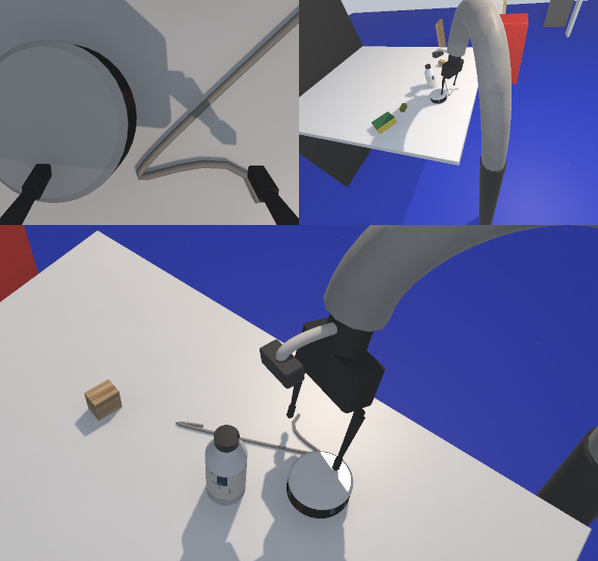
Operator: Work out how far the can at column 54, row 117 is from the spot at pixel column 117, row 20. (in inches) Reply in plain English.
Robot: Roughly 2.7 inches in a straight line.
Operator: What depth does the camera see the can at column 54, row 117 at, in inches? Reply in plain English.
Robot: Its depth is about 6.5 inches.
Operator: Can you tell how far the spot at pixel column 237, row 183 is from the camera, in inches? Reply in plain English.
Robot: Estimated at 7.6 inches.
